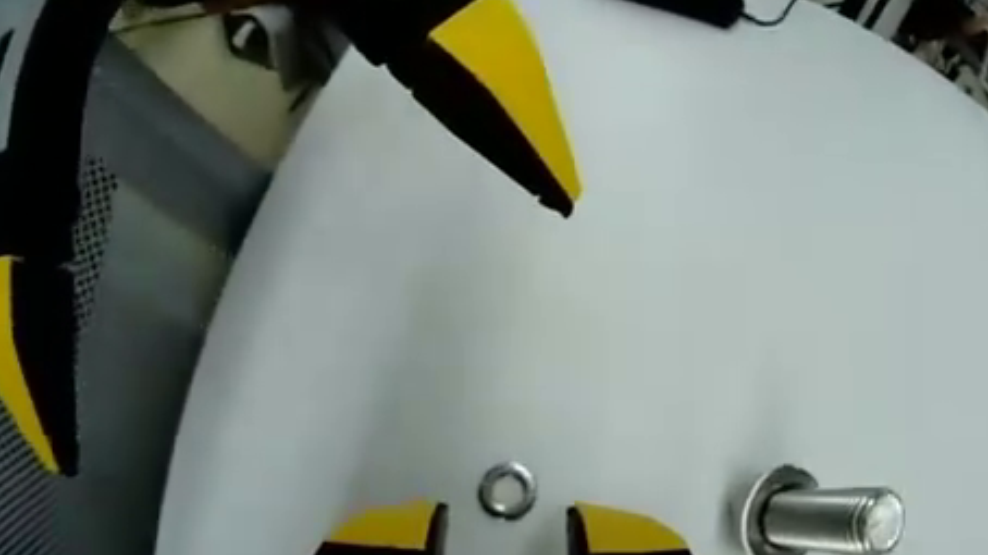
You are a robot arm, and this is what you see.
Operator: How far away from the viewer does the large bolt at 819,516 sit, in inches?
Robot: It's roughly 4 in from the lens.
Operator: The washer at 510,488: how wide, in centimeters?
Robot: My estimate is 2 cm.
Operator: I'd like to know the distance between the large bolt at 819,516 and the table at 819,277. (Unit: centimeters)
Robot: About 12 cm apart.
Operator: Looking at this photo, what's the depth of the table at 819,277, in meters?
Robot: Around 0.17 m.
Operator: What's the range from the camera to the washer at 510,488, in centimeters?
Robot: Roughly 14 cm from the viewpoint.
